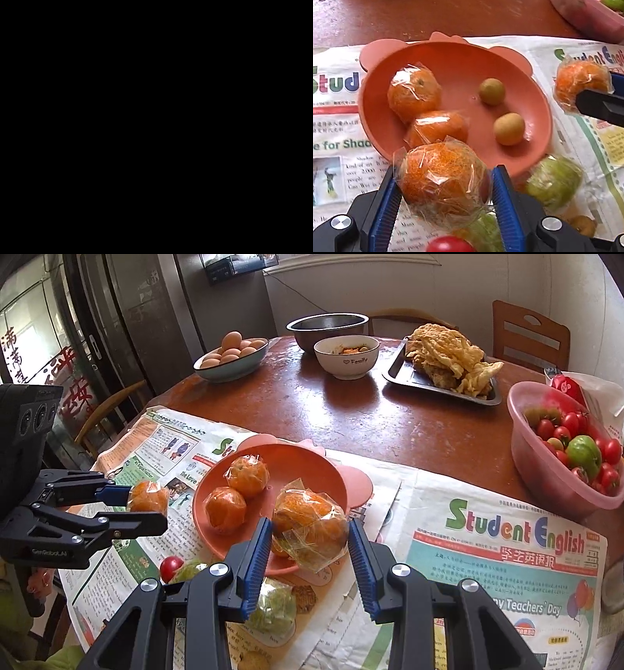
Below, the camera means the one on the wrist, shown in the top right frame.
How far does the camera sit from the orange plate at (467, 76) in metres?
0.246
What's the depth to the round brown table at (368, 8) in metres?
0.272
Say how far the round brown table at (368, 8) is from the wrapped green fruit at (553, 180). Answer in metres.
0.265
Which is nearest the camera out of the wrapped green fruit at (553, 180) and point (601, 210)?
wrapped green fruit at (553, 180)
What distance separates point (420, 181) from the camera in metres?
0.100
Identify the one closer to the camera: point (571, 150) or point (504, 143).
point (504, 143)
